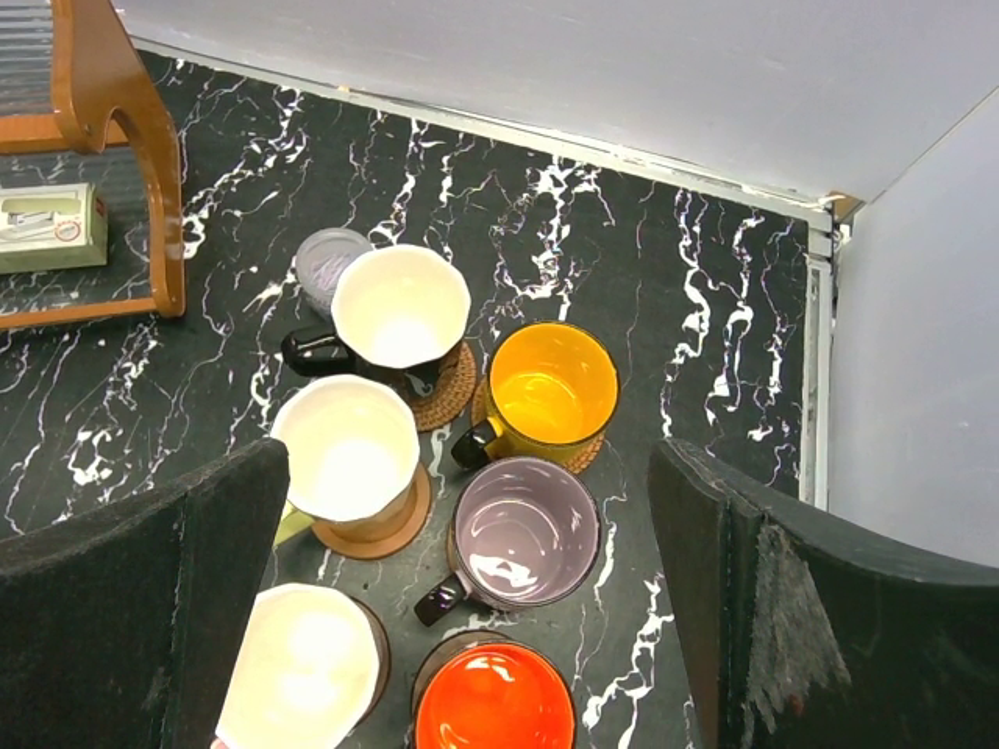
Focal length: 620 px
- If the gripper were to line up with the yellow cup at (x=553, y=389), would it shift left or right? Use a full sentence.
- Compared with the jaws, the yellow cup at (x=553, y=389) is off to the right.
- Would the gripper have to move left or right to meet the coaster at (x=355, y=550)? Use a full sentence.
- In this image, the coaster at (x=355, y=550) sits on the gripper's left.
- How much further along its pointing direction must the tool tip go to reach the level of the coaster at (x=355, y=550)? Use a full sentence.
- The remaining forward travel before the fingers are even with the coaster at (x=355, y=550) is 10.1cm.
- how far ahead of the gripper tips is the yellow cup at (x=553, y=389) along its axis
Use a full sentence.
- Moving straight along its axis, the tool tip reaches the level of the yellow cup at (x=553, y=389) after 21.6cm.
